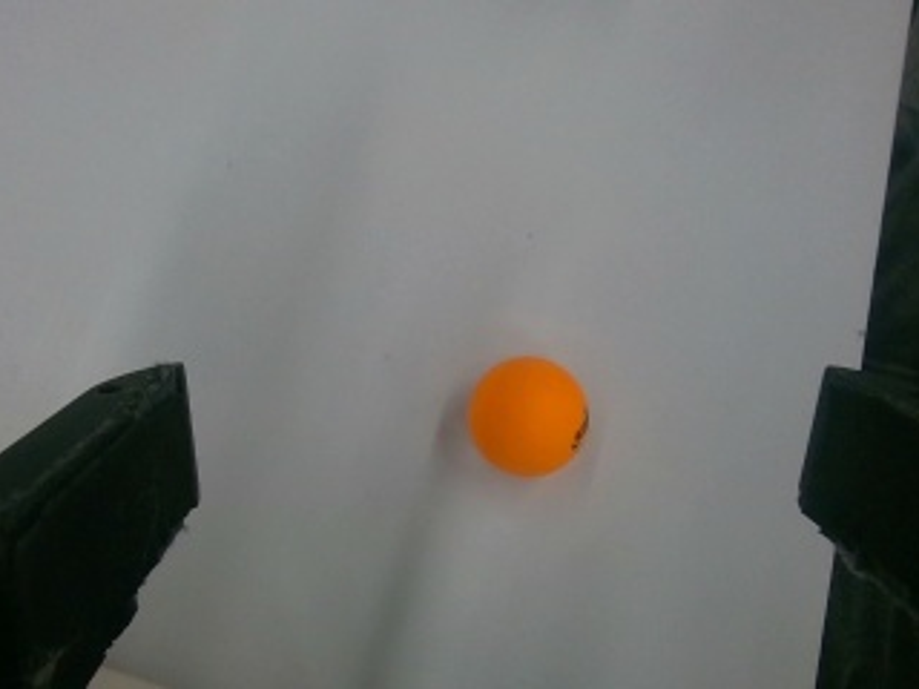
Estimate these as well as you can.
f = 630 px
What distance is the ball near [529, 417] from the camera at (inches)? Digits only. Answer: 8
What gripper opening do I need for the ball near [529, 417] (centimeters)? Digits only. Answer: 4
